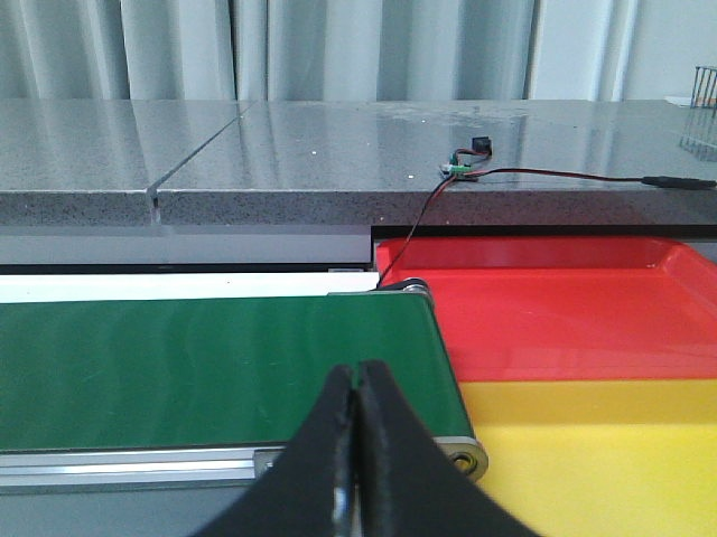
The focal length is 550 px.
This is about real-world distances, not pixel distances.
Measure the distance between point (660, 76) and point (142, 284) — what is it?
1106 mm

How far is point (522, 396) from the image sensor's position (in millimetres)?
372

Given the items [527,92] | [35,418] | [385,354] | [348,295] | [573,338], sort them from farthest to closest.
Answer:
[527,92] → [573,338] → [348,295] → [385,354] → [35,418]

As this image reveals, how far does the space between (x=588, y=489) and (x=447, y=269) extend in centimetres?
29.8

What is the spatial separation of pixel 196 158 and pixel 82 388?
41.0 cm

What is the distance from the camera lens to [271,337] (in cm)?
35.7

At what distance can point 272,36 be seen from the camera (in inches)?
44.76

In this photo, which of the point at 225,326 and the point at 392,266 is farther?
the point at 392,266

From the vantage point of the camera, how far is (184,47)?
115.9 cm

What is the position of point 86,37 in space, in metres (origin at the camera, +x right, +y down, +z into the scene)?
(-0.563, -0.458, 1.169)

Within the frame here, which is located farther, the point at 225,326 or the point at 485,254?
the point at 485,254

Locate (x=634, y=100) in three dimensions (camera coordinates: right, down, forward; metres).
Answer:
(0.583, -0.324, 1.161)

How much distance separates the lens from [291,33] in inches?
45.39

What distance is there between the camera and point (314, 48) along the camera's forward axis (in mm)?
1186

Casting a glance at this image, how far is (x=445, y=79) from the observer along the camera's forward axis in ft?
3.85

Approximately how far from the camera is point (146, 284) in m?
0.58

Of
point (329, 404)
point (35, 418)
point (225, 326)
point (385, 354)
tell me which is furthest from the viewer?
point (225, 326)

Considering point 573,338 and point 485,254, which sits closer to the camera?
point 573,338

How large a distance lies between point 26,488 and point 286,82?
1030 mm

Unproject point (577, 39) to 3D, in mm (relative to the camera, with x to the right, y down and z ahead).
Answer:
(451, -437, 1128)

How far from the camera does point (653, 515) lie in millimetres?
308

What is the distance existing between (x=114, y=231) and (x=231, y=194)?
13.2 centimetres
